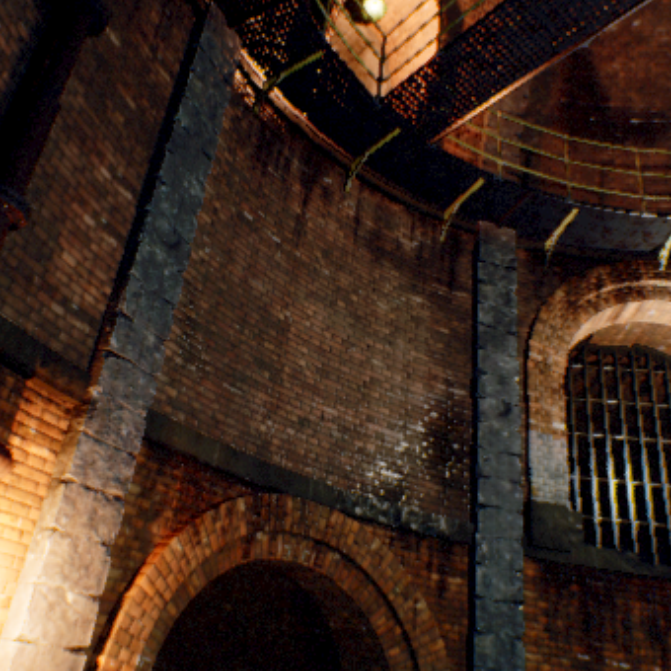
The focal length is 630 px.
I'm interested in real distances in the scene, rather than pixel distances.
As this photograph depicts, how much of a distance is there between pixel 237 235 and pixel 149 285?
190 centimetres

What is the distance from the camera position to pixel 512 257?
34.2 feet

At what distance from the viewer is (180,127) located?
6.61 meters

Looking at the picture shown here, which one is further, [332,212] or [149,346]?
[332,212]

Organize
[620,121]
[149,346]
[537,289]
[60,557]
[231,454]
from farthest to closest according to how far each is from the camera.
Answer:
[620,121] → [537,289] → [231,454] → [149,346] → [60,557]

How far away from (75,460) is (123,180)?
273 cm

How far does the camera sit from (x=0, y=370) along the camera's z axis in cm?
449

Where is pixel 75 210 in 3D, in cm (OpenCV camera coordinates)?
(-227, -109, 535)

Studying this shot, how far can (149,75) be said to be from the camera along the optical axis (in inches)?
256

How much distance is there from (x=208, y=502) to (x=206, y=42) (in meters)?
5.16

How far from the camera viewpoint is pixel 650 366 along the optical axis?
1294 cm

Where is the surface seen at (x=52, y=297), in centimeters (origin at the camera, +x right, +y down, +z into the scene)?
(-233, -31, 502)

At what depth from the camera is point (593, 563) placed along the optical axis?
8.55 metres

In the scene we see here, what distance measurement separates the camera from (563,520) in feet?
28.3

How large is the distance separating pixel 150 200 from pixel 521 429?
6156 mm

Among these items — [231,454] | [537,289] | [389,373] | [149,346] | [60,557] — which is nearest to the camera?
[60,557]

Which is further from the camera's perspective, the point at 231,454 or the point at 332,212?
the point at 332,212

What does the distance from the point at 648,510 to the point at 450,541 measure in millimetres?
5340

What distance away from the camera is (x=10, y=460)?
4.09 metres

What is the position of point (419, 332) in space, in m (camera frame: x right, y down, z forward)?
(1.19, -0.04, 9.35)

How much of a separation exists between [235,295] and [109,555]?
3.27 meters

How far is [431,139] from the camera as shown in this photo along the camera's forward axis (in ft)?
29.9

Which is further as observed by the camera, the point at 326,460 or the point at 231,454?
the point at 326,460
